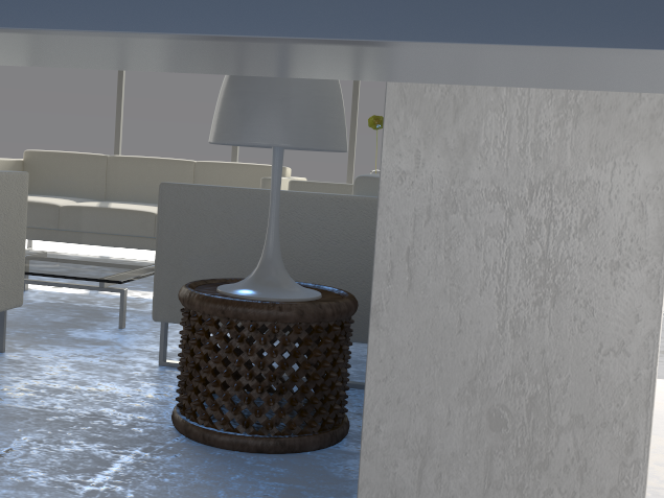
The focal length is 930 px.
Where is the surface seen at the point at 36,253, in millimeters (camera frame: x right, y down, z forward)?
(-1355, 19, 4188)

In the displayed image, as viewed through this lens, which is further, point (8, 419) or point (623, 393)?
point (8, 419)

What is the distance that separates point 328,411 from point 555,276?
85 cm

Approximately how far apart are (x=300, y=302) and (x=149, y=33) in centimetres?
192

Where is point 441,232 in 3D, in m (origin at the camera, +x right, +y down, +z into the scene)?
(0.19, -0.03, 1.62)

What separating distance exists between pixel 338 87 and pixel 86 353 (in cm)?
138

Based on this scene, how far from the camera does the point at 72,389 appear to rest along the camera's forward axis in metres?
2.59

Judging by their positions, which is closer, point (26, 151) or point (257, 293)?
point (257, 293)

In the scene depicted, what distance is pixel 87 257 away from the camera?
4.16 m

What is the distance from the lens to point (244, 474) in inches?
78.9

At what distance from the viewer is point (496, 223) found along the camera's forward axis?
1601mm

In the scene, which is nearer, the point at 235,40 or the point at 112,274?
the point at 235,40

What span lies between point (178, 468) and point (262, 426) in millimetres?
239

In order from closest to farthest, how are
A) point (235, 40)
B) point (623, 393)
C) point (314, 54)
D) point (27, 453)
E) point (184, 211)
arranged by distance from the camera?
1. point (235, 40)
2. point (314, 54)
3. point (623, 393)
4. point (27, 453)
5. point (184, 211)

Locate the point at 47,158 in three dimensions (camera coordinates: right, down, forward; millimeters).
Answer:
(-1777, -568, 5707)

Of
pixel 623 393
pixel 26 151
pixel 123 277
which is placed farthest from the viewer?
pixel 26 151

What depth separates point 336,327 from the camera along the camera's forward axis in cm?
222

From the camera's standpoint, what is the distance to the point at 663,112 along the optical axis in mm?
1539

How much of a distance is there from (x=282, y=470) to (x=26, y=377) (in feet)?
3.34

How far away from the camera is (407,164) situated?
1.62 meters

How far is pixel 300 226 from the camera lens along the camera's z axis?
2789 mm

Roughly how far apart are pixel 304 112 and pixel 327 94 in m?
0.09

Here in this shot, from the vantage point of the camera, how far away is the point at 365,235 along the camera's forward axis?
9.05 feet
